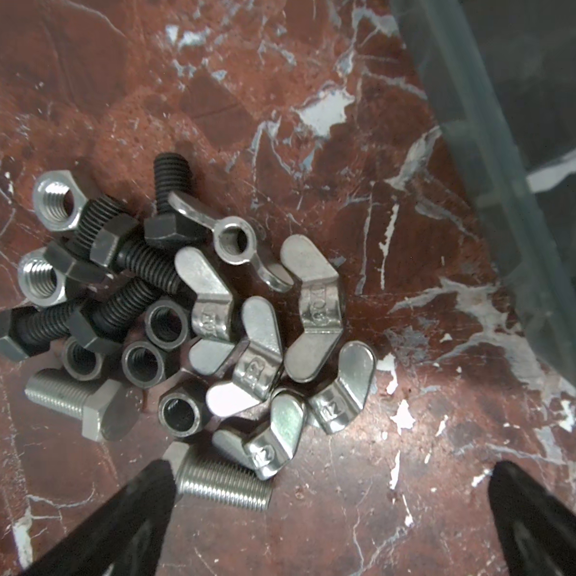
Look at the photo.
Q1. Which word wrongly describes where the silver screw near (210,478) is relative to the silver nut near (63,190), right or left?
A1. left

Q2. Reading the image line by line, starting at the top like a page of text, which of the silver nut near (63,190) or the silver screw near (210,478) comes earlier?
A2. the silver nut

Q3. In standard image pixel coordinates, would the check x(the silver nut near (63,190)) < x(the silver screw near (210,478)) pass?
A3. yes

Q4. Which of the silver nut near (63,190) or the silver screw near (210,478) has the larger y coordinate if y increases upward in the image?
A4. the silver nut

